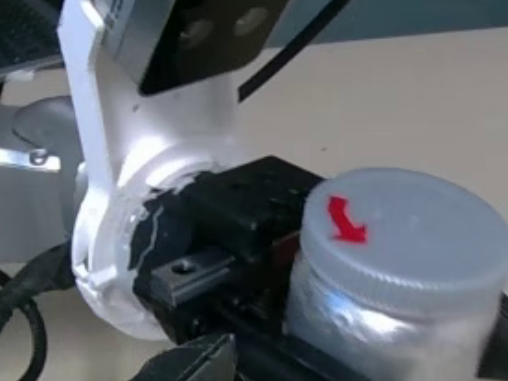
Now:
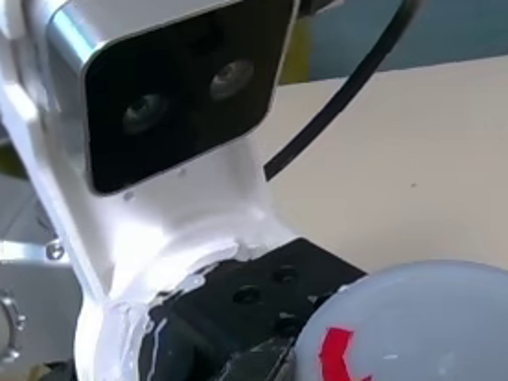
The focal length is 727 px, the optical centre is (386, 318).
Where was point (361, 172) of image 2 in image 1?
[282, 138]
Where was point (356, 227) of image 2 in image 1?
hidden
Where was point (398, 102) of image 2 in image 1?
[313, 76]
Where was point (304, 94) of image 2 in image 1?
hidden
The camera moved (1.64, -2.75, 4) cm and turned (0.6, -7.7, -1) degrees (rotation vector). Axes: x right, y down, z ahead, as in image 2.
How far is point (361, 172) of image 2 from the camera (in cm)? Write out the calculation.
In image 1: (282, 138)
Lens distortion: small
With the camera's turn undone = (282, 138) rotated by (-0.6, 7.7, 1) degrees = (384, 147)
Disparity in y = 147 - 172 = -25 px
Pixels from centre = 147 - 318 = -171 px
Depth = (focal length × move down - pixels from centre × move ahead) / disparity = (727 × (-2.75) - (-171) × 4) / (-25) = (-1999.25 - (-684)) / (-25) = -1315.25 / (-25) = 52.6 cm
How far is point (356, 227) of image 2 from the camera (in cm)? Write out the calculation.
In image 1: hidden, so can't triangulate
Depth ≈ 46.9 cm
